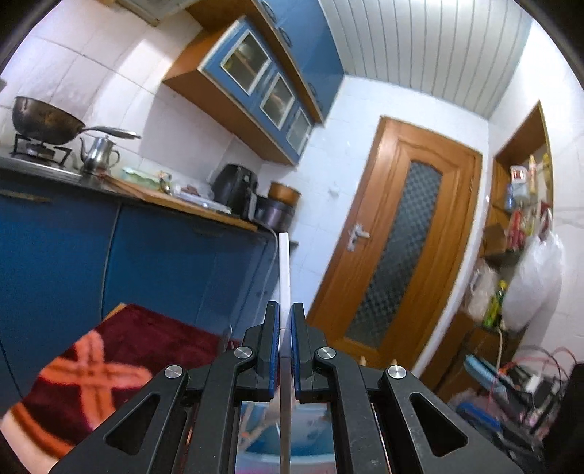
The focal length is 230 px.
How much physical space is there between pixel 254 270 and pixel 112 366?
1.034 m

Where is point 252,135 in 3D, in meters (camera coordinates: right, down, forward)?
(-0.211, -0.698, 1.245)

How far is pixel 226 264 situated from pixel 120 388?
81.3cm

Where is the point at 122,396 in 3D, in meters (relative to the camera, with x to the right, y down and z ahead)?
(-0.193, 0.173, 0.168)

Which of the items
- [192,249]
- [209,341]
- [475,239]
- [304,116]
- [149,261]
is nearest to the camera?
[209,341]

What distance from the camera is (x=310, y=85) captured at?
3.819ft

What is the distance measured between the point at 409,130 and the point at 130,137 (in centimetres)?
165.5

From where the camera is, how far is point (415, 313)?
125.2 cm

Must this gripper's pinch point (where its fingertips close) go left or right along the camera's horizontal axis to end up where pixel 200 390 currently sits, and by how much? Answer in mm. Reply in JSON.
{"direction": "left", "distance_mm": 29}

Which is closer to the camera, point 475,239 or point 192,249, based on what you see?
point 192,249

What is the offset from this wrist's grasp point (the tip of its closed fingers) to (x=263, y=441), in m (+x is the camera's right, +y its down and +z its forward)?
(-0.023, 0.150, 0.028)

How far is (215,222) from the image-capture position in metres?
0.809

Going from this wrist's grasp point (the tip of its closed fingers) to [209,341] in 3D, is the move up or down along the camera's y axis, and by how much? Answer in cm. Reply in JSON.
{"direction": "down", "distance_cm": 13.8}

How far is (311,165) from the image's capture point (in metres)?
1.598

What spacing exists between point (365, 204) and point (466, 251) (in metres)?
0.781

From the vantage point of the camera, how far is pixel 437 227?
123.2 cm

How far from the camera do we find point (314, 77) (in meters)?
1.156

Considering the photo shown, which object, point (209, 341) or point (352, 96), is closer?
point (209, 341)

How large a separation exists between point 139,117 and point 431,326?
2030 millimetres

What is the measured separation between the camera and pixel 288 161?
5.105ft

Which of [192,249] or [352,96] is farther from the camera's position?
[352,96]

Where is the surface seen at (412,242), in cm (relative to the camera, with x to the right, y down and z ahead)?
(79.6, -4.7, 128.3)

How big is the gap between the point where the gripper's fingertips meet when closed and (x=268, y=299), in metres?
1.474

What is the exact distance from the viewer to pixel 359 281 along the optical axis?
135.9 centimetres

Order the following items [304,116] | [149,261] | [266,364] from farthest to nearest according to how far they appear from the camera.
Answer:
[304,116] → [149,261] → [266,364]

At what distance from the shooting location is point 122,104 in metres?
0.628

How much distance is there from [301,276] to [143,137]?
1310 mm
